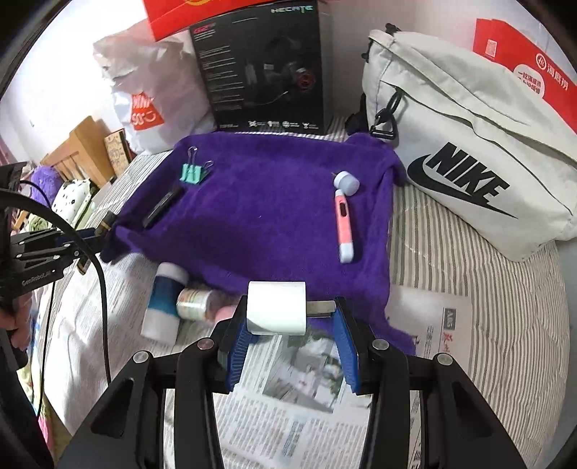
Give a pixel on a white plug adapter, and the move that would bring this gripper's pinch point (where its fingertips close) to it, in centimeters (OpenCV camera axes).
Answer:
(277, 313), offset (-0.9, -0.5, -2.9)

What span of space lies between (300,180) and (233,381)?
0.804 feet

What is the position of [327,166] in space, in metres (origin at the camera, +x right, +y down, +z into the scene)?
(0.045, -0.103, 0.275)

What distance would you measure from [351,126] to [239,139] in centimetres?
19.0

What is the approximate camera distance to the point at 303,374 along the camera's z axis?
16.1 cm

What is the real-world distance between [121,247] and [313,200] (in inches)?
10.57

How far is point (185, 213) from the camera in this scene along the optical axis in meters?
0.267

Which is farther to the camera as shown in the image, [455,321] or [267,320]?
[455,321]

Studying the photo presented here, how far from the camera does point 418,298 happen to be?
0.179 m

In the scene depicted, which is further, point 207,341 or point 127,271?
point 127,271

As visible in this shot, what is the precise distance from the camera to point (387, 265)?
0.568ft

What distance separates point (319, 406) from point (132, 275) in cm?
26.2

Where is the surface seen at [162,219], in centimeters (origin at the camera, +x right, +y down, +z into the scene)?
(-18.1, -3.5, 26.8)

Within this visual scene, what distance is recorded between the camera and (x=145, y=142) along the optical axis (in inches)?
13.63

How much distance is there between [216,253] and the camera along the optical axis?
0.229 metres

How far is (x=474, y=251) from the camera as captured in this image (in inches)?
7.83

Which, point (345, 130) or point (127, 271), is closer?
point (127, 271)

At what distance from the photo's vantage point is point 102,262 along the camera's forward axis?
22.8cm
